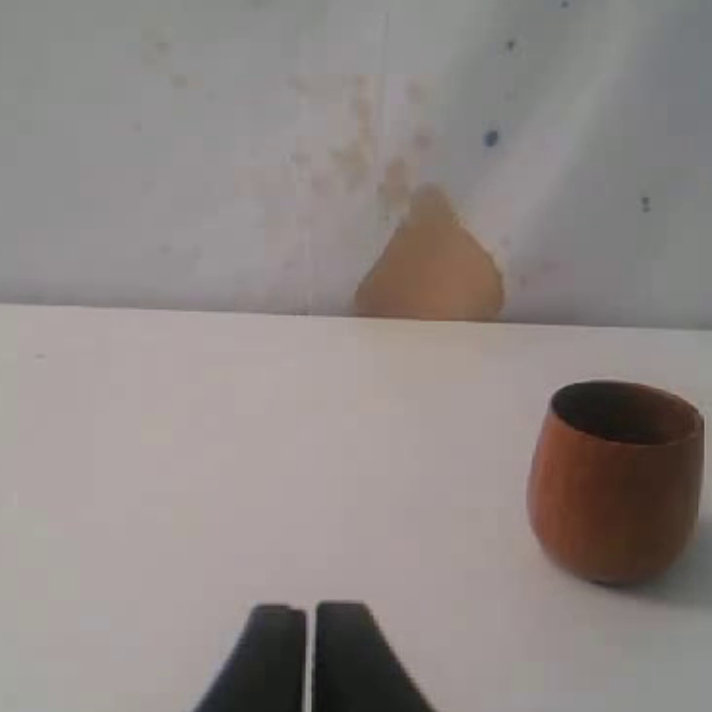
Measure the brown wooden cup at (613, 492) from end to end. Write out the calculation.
Actual size ≈ 9.6 cm
Edge pixels: (601, 583), (628, 383)
Size in pixels = sqrt((628 - 601)^2 + (583 - 383)^2) = 202 px
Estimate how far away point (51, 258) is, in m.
0.746
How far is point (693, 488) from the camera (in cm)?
42.2
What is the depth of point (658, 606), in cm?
43.0
